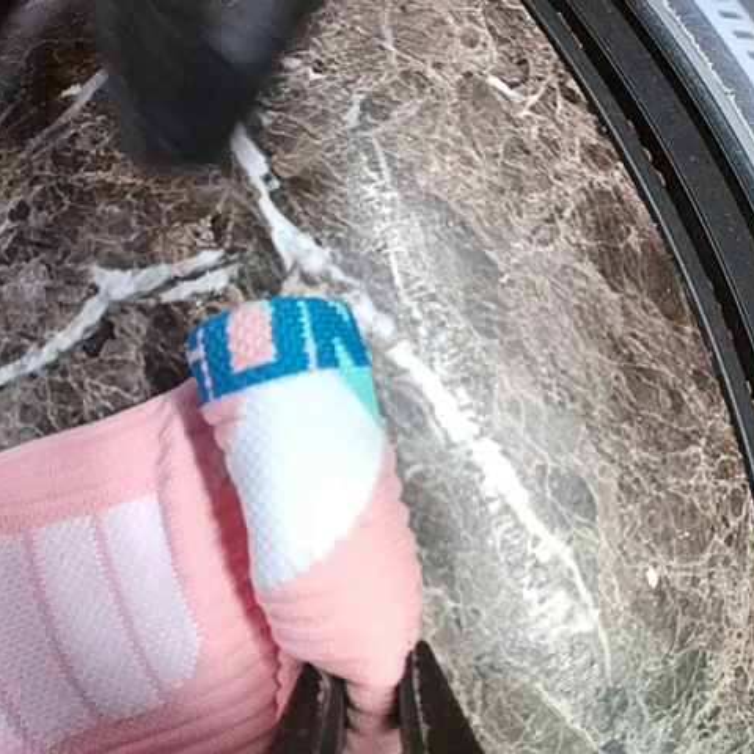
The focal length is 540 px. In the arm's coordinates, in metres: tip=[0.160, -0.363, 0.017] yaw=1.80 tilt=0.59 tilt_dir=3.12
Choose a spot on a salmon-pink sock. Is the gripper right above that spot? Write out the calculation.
Salmon-pink sock: at (280, 368)
Spot straight below the gripper: (372, 665)
Error right in the image ≈ -0.015 m
Error up in the image ≈ 0.053 m
Image right, in the arm's axes = (cos(yaw), sin(yaw)) = (cos(1.80), sin(1.80)) = (-0.227, 0.974)
Image up, in the arm's axes = (-sin(yaw), cos(yaw)) = (-0.974, -0.227)
Move = error right × image right + error up × image up = -0.015 × (-0.227, 0.974) + 0.053 × (-0.974, -0.227) = (-0.048, -0.027) m
Target = tip + move = (0.160, -0.363) + (-0.048, -0.027) = (0.112, -0.390) m
Distance to move = √((-0.048)² + (-0.027)²) = 0.055 m
Lined up (within 0.02 m)? 0.055 ≥ 0.02, so no
